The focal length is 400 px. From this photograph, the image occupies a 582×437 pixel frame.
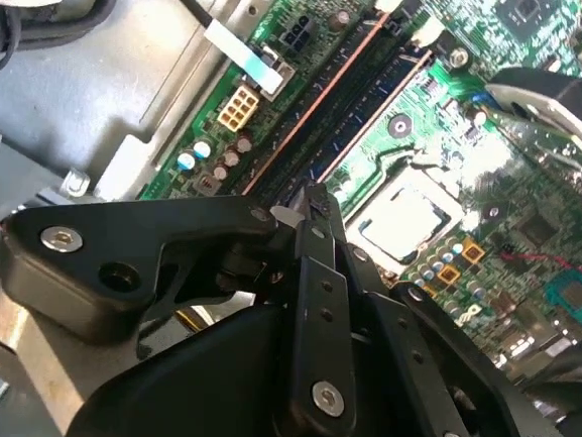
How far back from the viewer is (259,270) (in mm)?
112

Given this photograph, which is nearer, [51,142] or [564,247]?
[51,142]

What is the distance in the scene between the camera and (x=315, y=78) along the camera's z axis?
7.04 inches

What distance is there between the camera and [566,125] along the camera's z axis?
0.131 meters

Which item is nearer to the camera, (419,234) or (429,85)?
(429,85)

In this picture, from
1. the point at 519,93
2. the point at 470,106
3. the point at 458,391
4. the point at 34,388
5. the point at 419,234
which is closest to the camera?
the point at 34,388

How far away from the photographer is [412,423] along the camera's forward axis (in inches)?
2.65

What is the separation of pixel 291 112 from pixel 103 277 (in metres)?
0.129

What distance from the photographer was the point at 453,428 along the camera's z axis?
0.067m

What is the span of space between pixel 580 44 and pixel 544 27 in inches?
0.80

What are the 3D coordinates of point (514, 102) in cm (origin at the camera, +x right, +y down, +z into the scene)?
(8.8, -4.5, 15.3)

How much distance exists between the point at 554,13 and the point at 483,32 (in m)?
0.031

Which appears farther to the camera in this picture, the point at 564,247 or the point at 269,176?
the point at 564,247

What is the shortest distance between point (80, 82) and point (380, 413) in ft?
0.661

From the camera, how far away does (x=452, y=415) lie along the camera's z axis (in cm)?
7.0

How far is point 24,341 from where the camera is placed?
0.067m

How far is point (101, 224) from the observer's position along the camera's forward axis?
78 millimetres

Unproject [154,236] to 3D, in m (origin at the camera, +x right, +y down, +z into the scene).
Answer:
(-0.028, 0.004, 0.082)

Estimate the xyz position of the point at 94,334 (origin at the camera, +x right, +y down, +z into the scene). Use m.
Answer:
(-0.032, 0.019, 0.066)

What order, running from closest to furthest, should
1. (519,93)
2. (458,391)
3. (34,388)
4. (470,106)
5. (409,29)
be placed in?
(34,388), (458,391), (519,93), (409,29), (470,106)

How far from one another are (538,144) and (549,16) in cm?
6.2

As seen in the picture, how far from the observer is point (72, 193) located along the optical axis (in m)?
0.198

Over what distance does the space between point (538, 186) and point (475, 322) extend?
0.315 ft
